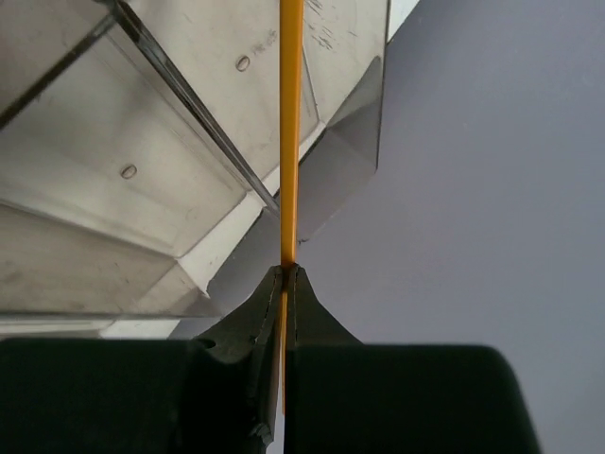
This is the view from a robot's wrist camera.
Input: depth from camera for point 536,374
(Unit: mm) Just the number.
Output: 267
Input: What is the distance between point 359,61 and point 536,374, measured point to point in mm? Just the number.
Output: 250
Input: Range to point 9,148 in mm? Just the number.
Output: 131
Input: Can you estimate how far point 474,138 is from point 103,164 in mm? Just the number.
Output: 250
Input: Say which is nearer to the lens: point 258,434 or point 474,138.
Output: point 258,434
Input: how far point 9,148 from point 258,434
(Unit: mm) Just the number.
Output: 132
Input: i need the depth for point 493,300
(Unit: mm) Just the number.
Output: 277
